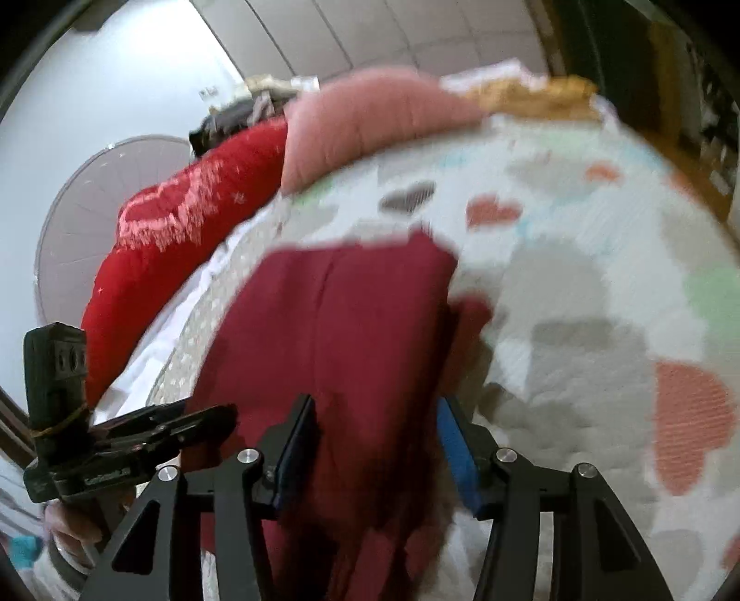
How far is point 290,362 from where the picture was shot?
164 millimetres

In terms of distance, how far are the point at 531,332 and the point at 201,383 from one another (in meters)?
0.242

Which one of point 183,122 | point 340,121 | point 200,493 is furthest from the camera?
point 183,122

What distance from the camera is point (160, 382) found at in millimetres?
328

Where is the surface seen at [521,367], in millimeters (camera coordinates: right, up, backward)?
(94, -25, -162)

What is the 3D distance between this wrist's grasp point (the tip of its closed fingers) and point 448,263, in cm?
8.4

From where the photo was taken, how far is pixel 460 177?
1.034ft

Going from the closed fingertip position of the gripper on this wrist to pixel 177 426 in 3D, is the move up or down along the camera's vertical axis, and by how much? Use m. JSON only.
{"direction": "down", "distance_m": 0.024}

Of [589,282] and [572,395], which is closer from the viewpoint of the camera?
[572,395]

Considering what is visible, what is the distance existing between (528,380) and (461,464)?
0.102 meters

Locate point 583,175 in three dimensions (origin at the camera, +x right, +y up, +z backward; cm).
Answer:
(24.6, 17.8, -22.6)

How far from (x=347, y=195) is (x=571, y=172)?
12.87 inches

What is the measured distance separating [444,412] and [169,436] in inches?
6.03

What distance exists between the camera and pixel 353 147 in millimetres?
434

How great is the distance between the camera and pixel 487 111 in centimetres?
36.7

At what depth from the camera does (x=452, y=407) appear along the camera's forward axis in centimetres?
10.3

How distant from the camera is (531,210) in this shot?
23.3 cm

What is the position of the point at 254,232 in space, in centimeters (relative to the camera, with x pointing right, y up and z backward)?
(-21.9, 17.8, -47.9)

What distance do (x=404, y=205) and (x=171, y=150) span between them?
66.49 inches

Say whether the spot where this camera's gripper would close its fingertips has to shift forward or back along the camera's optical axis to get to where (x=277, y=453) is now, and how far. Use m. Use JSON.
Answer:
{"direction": "back", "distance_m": 0.050}

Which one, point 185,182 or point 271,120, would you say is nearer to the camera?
point 185,182

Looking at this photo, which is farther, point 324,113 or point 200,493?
point 324,113

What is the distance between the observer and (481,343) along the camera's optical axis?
0.184 metres

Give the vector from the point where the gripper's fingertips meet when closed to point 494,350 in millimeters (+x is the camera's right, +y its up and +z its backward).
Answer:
(80, 22, -48)

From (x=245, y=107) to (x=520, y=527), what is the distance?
3.725ft

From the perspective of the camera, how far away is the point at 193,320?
1.255 feet

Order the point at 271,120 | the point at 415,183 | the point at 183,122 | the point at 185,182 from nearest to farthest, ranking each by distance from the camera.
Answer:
the point at 415,183 → the point at 185,182 → the point at 271,120 → the point at 183,122
